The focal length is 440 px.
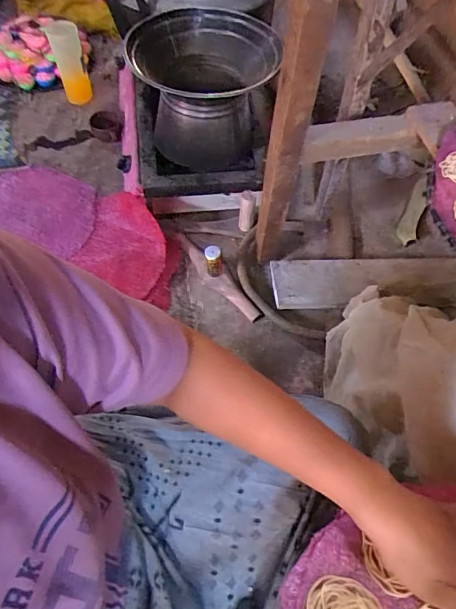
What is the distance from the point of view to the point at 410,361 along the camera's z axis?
1.938 feet

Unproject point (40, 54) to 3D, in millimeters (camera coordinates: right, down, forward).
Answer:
(-567, -754, 1334)

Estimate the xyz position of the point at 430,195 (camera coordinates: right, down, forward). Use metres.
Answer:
(0.330, -0.177, 0.720)

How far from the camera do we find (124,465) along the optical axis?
1.645 feet

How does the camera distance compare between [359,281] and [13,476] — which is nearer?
[13,476]

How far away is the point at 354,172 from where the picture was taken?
1298 mm

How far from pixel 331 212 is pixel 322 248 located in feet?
0.314

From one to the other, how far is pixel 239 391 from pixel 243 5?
978mm

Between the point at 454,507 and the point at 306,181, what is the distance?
3.030 feet

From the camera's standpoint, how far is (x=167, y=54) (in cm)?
103.5

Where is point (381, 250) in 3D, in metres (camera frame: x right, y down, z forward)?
(0.402, -0.142, 1.156)

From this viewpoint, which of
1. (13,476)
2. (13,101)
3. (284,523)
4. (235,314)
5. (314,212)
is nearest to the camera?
(13,476)

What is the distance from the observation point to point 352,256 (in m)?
1.116

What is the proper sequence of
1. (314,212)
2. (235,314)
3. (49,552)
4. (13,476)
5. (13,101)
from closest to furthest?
(13,476)
(49,552)
(235,314)
(314,212)
(13,101)

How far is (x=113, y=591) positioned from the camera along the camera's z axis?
372mm

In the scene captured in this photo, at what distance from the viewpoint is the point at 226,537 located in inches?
18.93

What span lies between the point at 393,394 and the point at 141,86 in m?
0.950

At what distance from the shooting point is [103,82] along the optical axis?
4.752 feet

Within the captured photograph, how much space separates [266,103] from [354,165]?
0.328 m

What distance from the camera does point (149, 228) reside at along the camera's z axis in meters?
1.033

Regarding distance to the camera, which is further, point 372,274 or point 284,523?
point 372,274

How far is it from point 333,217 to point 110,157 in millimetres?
627
